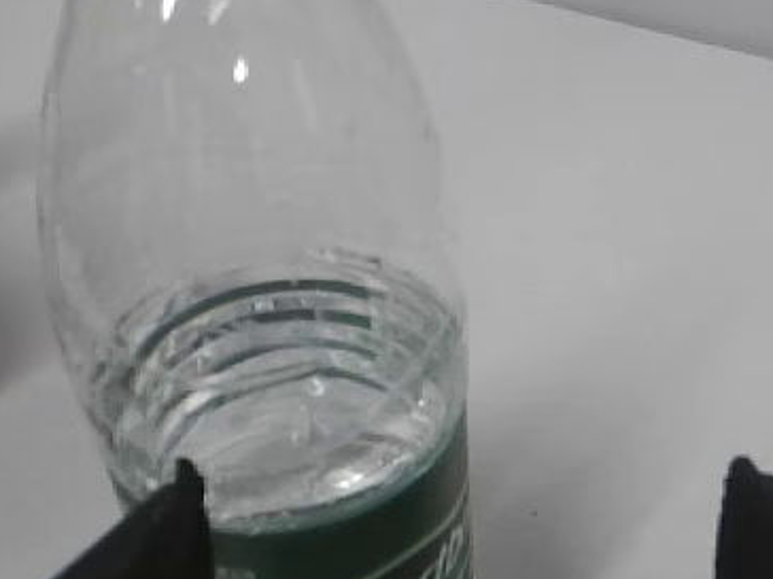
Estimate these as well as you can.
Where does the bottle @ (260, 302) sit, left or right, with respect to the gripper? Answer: For the bottle @ (260, 302), it's left.
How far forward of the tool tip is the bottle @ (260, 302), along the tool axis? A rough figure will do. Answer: It's 4 centimetres.
